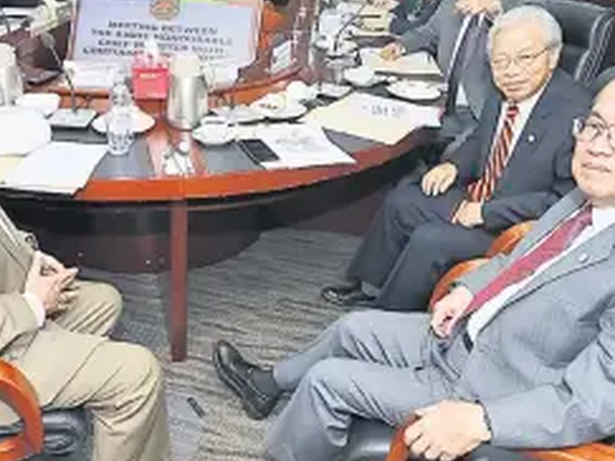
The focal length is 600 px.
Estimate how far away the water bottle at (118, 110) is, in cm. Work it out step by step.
Endpoints: (118, 75), (121, 155)
Physical span ≈ 23.7 cm
Span in pixels = sqrt((121 - 118)^2 + (155 - 75)^2) = 80 px
Distance = focal length * physical span / span in pixels = 600 * 23.7 / 80 = 177.8 cm
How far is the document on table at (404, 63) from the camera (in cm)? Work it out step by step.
Endpoints: (359, 59), (438, 67)
Physical span ≈ 35.9 cm
Span in pixels = sqrt((438 - 359)^2 + (67 - 59)^2) = 79 px
Distance = focal length * physical span / span in pixels = 600 * 35.9 / 79 = 272.7 cm
